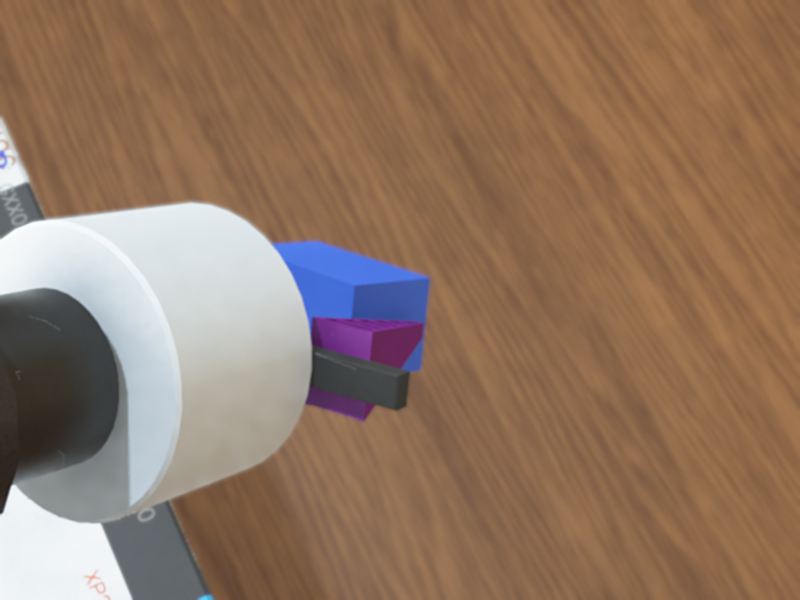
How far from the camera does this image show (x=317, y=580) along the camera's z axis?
121.7cm

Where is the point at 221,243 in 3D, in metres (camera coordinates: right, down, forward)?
(-0.046, -0.015, 0.351)

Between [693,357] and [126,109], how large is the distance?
634 mm

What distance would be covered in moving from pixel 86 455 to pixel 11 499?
26.4cm

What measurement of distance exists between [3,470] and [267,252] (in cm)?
10.1

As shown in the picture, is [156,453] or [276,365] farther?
[276,365]

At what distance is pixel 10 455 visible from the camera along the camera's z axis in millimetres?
286

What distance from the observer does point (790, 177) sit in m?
1.398

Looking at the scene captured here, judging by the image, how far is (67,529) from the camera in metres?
0.567

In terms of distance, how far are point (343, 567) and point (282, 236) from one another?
1.120 feet

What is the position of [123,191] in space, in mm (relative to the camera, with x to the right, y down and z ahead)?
(-281, -110, 1379)

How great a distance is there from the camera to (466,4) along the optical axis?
4.865 ft

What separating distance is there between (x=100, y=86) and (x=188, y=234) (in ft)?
3.726

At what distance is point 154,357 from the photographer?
0.321 m

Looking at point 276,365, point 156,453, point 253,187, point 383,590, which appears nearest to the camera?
point 156,453

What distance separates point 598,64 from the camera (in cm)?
145.3

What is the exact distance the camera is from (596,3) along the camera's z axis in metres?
1.486

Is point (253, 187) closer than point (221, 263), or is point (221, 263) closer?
point (221, 263)

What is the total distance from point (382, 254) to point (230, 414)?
101.9cm

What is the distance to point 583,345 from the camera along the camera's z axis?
1.316 meters

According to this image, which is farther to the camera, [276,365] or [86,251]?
[276,365]

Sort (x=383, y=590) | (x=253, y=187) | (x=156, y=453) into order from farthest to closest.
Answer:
(x=253, y=187), (x=383, y=590), (x=156, y=453)

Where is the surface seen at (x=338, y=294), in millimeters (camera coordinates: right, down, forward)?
(-18, -2, 407)
